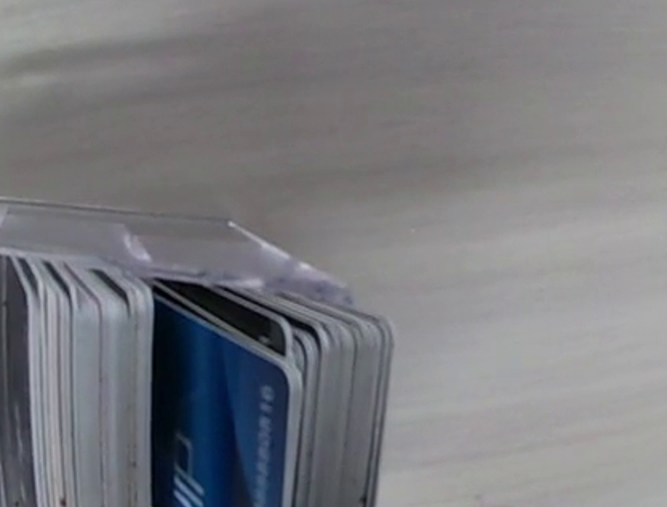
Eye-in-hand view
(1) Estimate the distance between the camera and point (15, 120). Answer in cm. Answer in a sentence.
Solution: The depth is 15 centimetres.
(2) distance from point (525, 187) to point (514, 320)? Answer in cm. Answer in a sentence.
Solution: My estimate is 3 centimetres.
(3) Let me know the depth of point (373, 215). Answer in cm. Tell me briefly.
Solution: Maybe 16 centimetres.
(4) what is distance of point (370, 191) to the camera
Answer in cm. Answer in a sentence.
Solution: It's about 16 centimetres away.
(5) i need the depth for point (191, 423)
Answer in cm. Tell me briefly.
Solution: 10 centimetres, roughly.
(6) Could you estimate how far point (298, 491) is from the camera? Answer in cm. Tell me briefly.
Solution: Roughly 9 centimetres from the viewpoint.
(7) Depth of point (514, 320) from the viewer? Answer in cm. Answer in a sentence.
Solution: The depth is 17 centimetres.
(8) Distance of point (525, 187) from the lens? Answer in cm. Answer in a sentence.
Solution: Its depth is about 17 centimetres.
